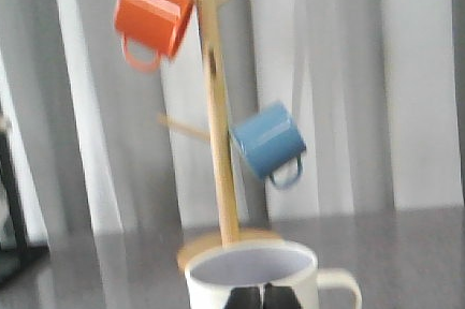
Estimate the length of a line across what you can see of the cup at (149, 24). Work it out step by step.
Real size ≈ 7.2 cm
Endpoints: (115, 10), (181, 38)
Apparent size = √((181 - 115)² + (38 - 10)²) = 72 px
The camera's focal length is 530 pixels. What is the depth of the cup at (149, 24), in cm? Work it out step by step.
Distance from the camera = focal length × real size / apparent size = 530 × 7.2 / 72 = 53.0 cm
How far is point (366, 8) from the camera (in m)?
0.720
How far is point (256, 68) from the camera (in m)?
0.738
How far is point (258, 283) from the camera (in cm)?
37.2
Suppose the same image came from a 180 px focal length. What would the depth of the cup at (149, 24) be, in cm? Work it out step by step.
Distance from the camera = focal length × real size / apparent size = 180 × 7.2 / 72 = 18.0 cm
